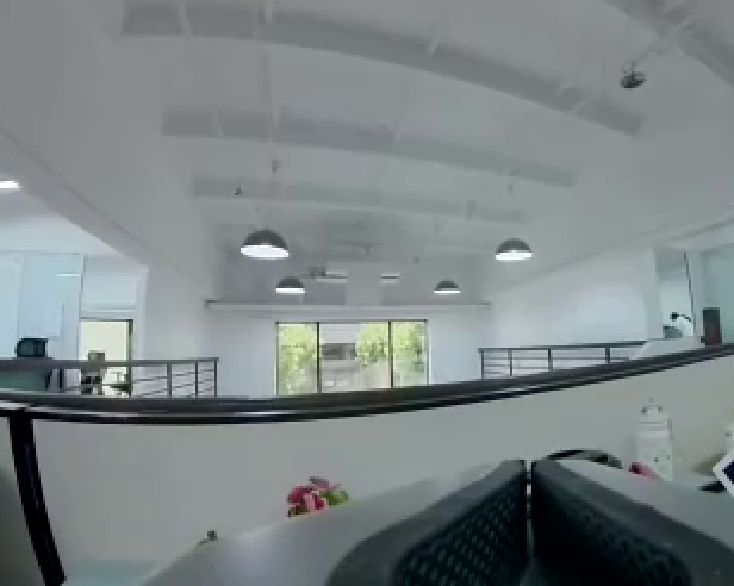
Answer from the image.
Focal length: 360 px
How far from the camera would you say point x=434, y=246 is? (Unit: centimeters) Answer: Maybe 658.0 cm.
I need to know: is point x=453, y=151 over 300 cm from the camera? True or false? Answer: true
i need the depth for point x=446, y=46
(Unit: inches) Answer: It's roughly 115.4 in from the lens.
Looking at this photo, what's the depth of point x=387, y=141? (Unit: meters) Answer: Depth: 4.474 m.
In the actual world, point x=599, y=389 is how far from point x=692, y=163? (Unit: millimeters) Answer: Looks like 3914 mm.
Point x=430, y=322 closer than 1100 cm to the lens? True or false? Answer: true
